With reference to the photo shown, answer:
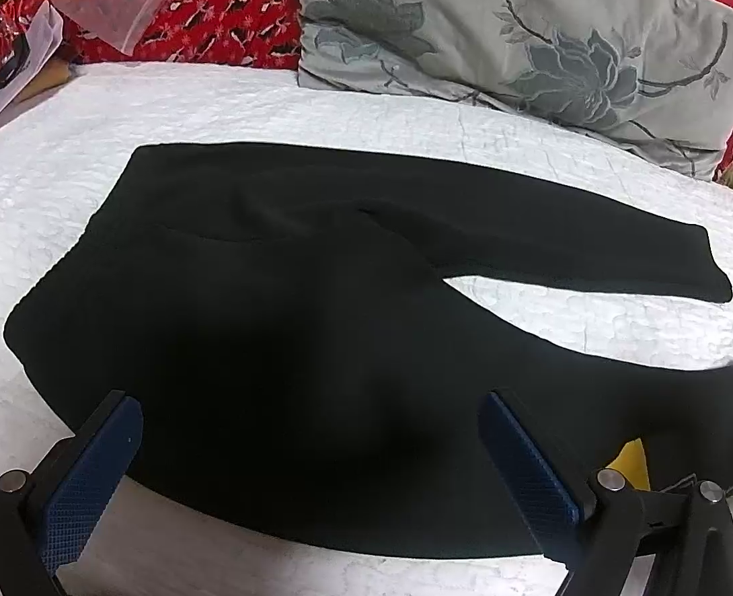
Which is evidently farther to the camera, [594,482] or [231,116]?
[231,116]

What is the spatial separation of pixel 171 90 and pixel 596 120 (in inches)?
23.37

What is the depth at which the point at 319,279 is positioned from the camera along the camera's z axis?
0.831 ft

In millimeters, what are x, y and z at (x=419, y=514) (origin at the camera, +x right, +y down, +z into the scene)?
(28, 102, 177)

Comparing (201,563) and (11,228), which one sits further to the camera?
(11,228)

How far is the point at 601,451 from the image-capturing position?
0.208m

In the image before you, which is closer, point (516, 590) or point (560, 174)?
point (516, 590)

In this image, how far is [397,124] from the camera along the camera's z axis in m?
0.433

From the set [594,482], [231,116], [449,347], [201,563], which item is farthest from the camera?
[231,116]

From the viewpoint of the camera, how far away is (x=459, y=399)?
0.217 m

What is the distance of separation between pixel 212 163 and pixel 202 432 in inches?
9.54

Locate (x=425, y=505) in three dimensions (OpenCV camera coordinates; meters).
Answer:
(0.031, 0.099, 0.180)

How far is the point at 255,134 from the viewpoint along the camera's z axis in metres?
0.390

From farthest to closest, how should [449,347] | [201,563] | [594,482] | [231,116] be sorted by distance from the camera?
[231,116], [449,347], [201,563], [594,482]

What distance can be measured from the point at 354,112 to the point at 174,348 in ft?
1.135

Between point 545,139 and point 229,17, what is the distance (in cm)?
48.2

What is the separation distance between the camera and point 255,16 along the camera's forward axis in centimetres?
49.5

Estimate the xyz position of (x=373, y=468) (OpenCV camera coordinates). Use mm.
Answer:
(5, 82, 188)

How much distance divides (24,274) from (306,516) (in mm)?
273

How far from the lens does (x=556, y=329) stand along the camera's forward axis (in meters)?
0.268

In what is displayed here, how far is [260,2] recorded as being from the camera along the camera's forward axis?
1.577ft

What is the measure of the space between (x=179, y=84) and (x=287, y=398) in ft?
1.589

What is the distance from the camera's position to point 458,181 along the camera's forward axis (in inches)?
13.70
